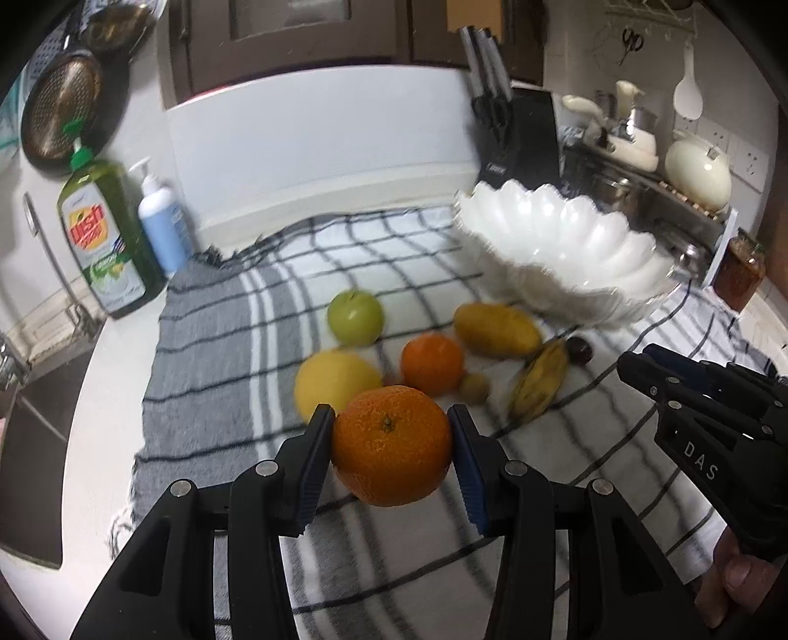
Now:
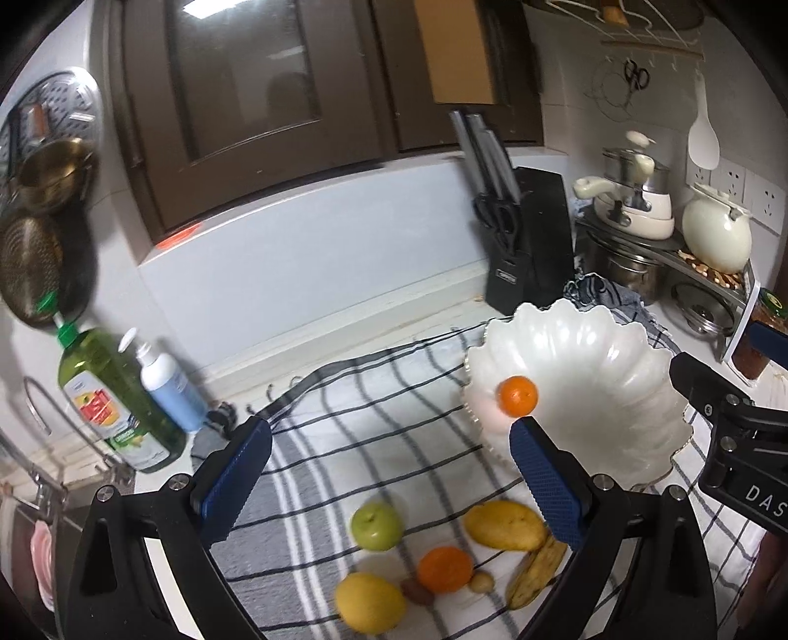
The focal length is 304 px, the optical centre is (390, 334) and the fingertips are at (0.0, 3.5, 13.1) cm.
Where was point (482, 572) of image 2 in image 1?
[475, 374]
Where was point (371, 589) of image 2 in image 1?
[342, 359]
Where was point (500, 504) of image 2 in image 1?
[491, 304]
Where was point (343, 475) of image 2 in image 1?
[323, 292]
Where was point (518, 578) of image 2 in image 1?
[518, 382]
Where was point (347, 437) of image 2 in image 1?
[333, 264]
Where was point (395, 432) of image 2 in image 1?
[382, 261]
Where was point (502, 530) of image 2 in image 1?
[496, 321]
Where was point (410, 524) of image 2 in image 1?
[391, 330]
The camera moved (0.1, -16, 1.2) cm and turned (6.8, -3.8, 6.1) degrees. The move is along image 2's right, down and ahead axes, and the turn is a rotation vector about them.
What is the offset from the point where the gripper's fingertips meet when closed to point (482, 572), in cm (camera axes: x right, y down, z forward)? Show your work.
In image 1: (475, 374)
Lens distortion: too large to triangulate
Depth ≈ 19.5 cm
Right of the camera ≈ 8.0 cm
Down from the camera ≈ 20.7 cm
Offset = (right, down, depth) − fingertips = (8.0, 20.7, 19.5) − (0.0, 3.5, 13.1) = (8.0, 17.2, 6.4) cm
Between the fingers? no
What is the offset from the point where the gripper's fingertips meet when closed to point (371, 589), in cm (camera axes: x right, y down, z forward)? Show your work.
In image 1: (342, 359)
Lens distortion: too large to triangulate
Depth ≈ 17.4 cm
Right of the camera ≈ -1.5 cm
Down from the camera ≈ 19.8 cm
Offset = (right, down, depth) − fingertips = (-1.5, 19.8, 17.4) − (0.0, 3.5, 13.1) = (-1.5, 16.3, 4.3) cm
Between the fingers? no
